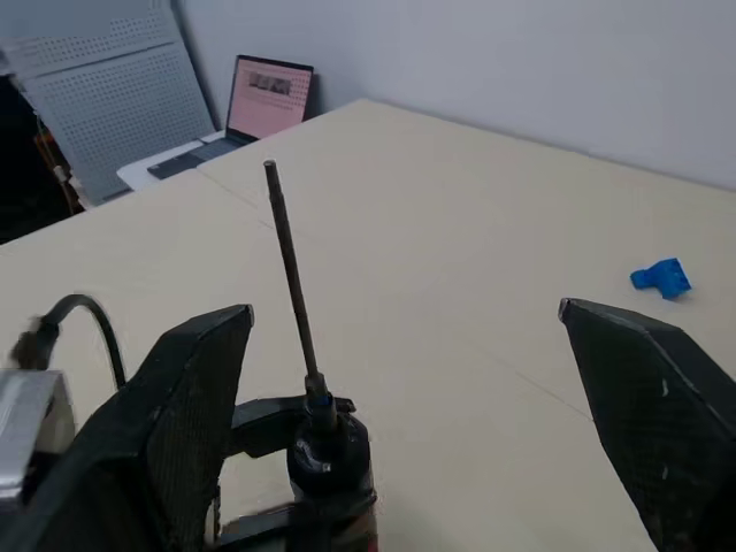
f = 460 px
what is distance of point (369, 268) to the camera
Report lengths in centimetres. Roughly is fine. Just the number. 49
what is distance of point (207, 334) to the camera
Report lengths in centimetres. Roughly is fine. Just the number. 8
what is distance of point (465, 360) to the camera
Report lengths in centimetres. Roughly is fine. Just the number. 38
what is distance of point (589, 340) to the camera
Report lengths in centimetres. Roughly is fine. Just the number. 9
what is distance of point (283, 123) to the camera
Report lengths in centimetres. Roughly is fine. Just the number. 106
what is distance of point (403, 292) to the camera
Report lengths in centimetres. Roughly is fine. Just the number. 45
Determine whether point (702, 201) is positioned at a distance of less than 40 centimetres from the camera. No.
